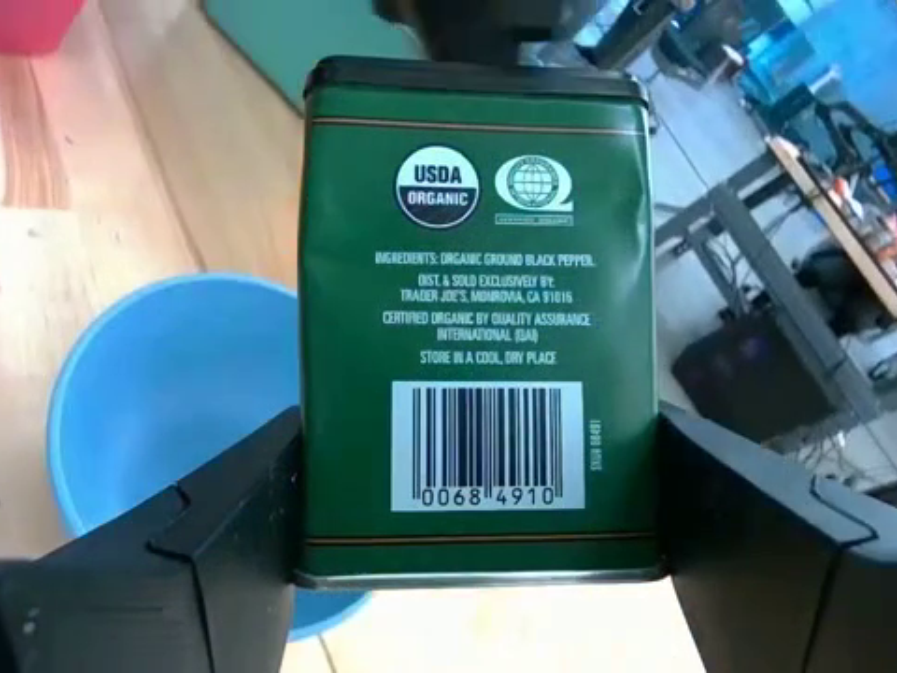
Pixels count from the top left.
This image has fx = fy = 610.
**Question:** Longest side of the green tin — how long? A rough figure will do.
**Answer:** close to 8 cm

**Question:** From this photo, how wide is the green tin? A rough figure will do.
**Answer:** Just about 5 cm.

**Question:** For the blue bowl and the green tin, which is farther from the camera?
**Answer:** I'd go with the blue bowl.

**Question:** Q: distance between the green tin located at (479,315) and the blue bowl located at (180,371)? A rough figure will do.
**Answer:** Roughly 22 cm.

